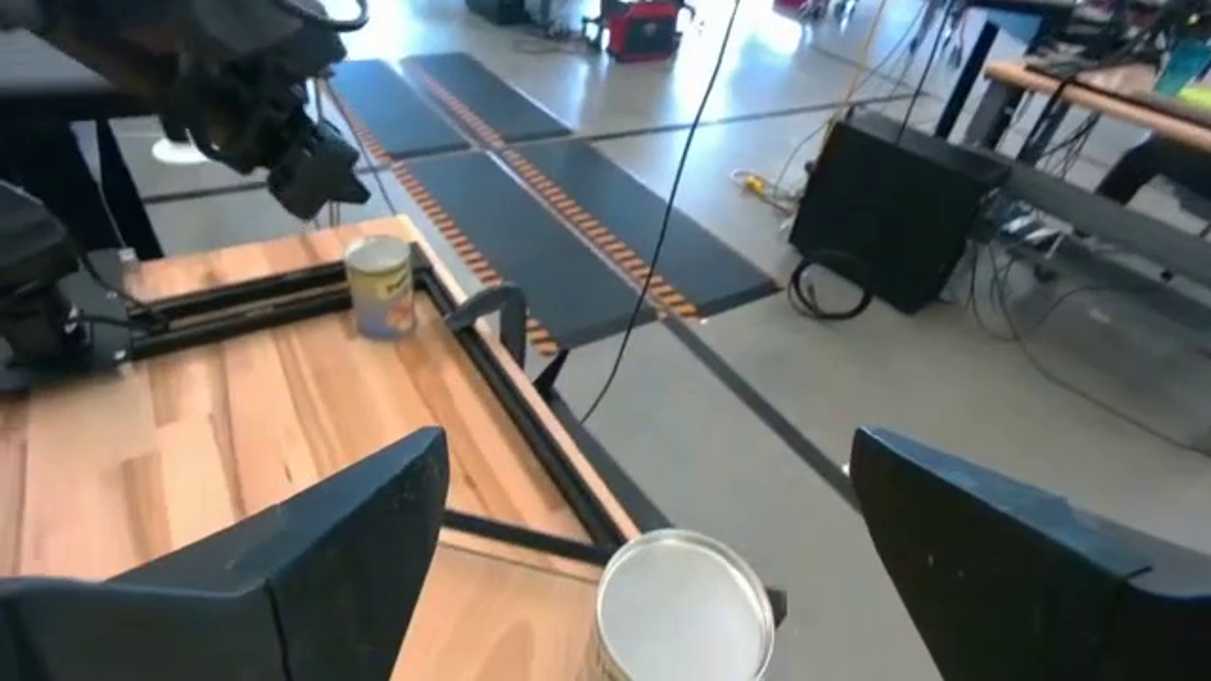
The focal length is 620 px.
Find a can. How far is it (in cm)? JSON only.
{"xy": [684, 623], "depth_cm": 23.0}
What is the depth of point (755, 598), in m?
0.24
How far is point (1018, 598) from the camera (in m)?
0.07
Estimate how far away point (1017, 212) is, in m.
2.36
